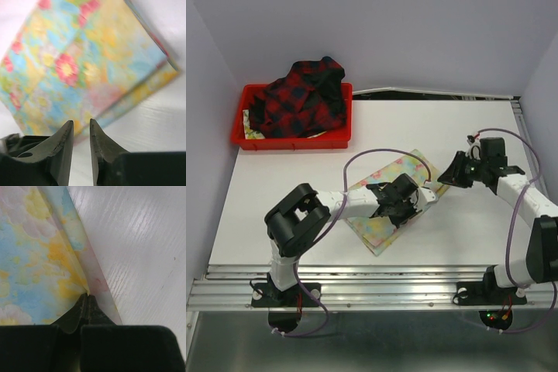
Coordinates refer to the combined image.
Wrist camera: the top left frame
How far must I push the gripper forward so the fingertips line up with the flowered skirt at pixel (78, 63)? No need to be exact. 5 inches
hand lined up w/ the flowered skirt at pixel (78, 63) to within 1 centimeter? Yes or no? no
